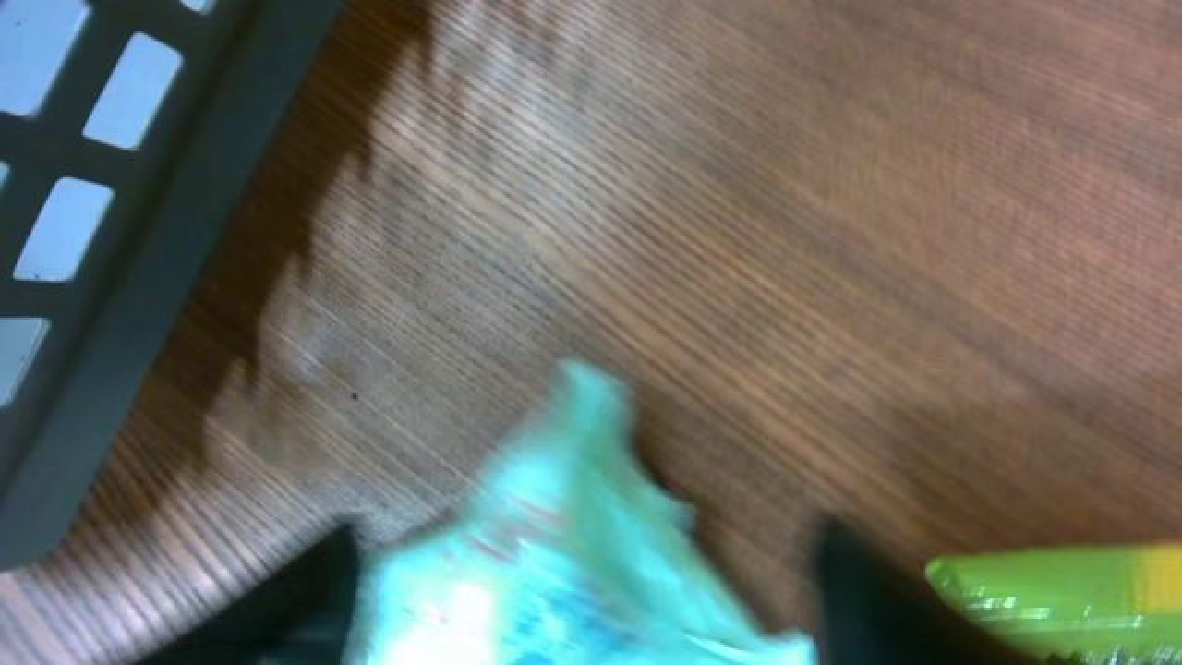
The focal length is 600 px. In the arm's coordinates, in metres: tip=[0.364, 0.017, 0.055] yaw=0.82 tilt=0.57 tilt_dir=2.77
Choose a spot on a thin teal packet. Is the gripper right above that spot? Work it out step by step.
Thin teal packet: pixel (564, 579)
Going straight down, the gripper lands at: (641, 481)
Error right in the picture ≈ -0.017 m
Error up in the picture ≈ -0.021 m
Picture right, in the arm's axes = (cos(yaw), sin(yaw)) = (cos(0.82), sin(0.82)) = (0.682, 0.731)
Picture up, in the arm's axes = (-sin(yaw), cos(yaw)) = (-0.731, 0.682)
Move = error right * picture right + error up * picture up = -0.017 * (0.682, 0.731) + (-0.021) * (-0.731, 0.682) = (0.004, -0.027) m
New position = tip + move = (0.364, 0.017) + (0.004, -0.027) = (0.368, -0.010) m
Distance to move = sqrt(0.004^2 + (-0.027)^2) = 0.027 m
Lined up (within 0.02 m)? 0.027 >= 0.02, so no
